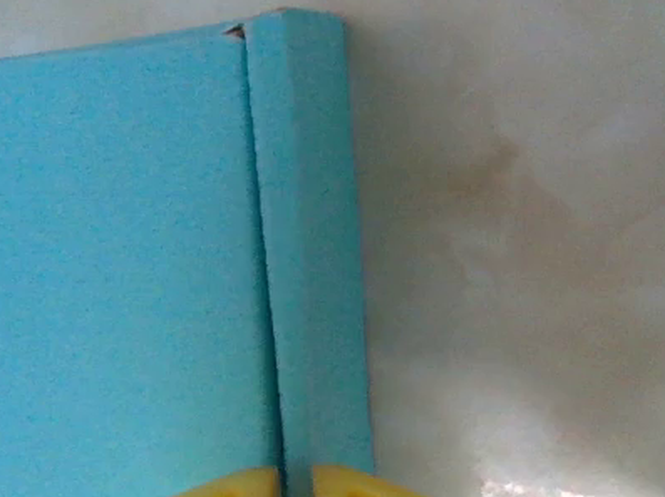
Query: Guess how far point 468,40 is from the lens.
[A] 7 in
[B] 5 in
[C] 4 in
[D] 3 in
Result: C
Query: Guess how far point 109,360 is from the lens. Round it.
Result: 4 in
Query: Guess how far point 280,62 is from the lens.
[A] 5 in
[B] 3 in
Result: B
